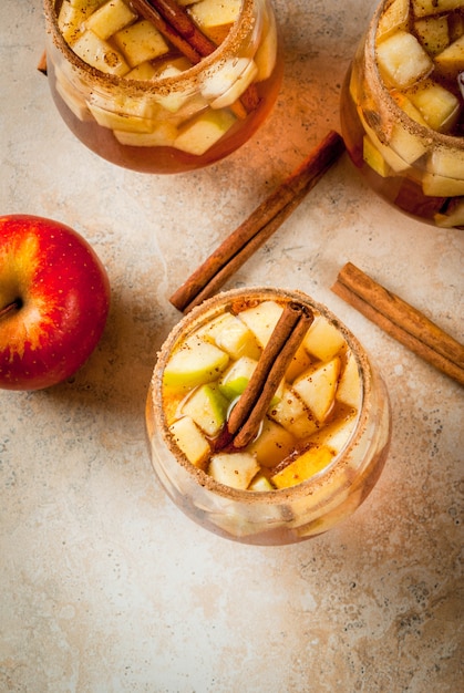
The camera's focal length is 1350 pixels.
Check whether the width of the cinnamon stick at [258, 226] is under 3 centimeters. (Y/N)
Y
Check whether the width of the glass mug of apple cider at [281, 425] is under 20 centimeters. (Y/N)
Y
Check whether the width of the cinnamon sprinkled rim at [207, 316] is under 10 centimeters. (Y/N)
Y
Check whether the width of the green apple chunk at [194, 364] is under 3.3 centimeters. (Y/N)
Y
Work out how long the green apple chunk at [194, 364] is.
2.6 centimeters
What's the biggest dimension of the cinnamon stick at [258, 226]?
10.2 centimeters
